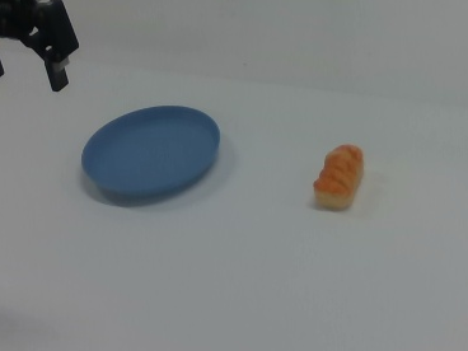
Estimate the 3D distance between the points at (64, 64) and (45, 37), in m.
0.035
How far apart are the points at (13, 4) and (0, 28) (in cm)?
4.2
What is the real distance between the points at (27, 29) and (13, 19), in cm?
1.8
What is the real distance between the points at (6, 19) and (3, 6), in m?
0.015
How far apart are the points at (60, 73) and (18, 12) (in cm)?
7.8
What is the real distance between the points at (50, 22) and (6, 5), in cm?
5.5
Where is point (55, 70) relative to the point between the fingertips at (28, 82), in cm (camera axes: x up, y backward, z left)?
1.1, 4.0, -4.0
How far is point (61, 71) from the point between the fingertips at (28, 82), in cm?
6.0
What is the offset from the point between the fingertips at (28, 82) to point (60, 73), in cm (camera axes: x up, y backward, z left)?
0.8, 3.9, -4.6
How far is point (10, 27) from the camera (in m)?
0.808
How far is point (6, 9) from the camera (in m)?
0.807
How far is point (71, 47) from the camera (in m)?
0.819
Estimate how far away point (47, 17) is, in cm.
78.6
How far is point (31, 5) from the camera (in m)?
0.803
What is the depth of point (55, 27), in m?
0.795
